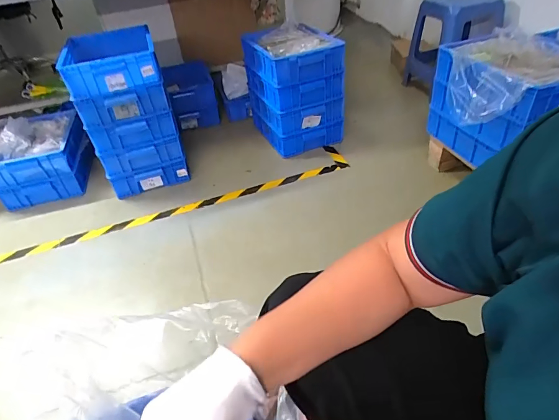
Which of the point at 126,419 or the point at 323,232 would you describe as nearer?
the point at 126,419

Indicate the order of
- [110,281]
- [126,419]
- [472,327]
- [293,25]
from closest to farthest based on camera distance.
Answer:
[472,327], [126,419], [110,281], [293,25]

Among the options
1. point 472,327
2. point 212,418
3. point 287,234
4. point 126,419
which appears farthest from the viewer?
point 287,234

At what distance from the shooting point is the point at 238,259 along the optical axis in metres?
1.293

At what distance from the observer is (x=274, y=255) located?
1.326 metres

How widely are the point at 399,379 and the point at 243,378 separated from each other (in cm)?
28.3

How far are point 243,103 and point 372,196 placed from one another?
75.6 cm

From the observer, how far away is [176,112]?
1.710 metres

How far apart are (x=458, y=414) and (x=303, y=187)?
1017 millimetres

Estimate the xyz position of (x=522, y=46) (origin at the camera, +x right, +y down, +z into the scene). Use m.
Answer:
(0.785, -0.528, 1.219)

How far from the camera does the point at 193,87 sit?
68.22 inches

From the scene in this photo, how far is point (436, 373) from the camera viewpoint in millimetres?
486

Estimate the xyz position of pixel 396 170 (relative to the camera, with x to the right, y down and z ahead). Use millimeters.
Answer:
(457, -154, 1473)

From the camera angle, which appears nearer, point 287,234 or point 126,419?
point 126,419

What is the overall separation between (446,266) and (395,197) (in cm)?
113.3

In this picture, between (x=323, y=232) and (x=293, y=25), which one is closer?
(x=323, y=232)

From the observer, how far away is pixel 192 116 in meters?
1.734

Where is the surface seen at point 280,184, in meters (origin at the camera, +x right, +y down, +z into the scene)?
(0.004, -0.095, 1.429)

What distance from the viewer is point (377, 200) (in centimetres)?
140.2

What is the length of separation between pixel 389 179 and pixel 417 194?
0.119 metres

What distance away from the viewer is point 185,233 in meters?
1.277

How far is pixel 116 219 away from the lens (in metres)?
1.406

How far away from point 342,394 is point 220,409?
254 millimetres
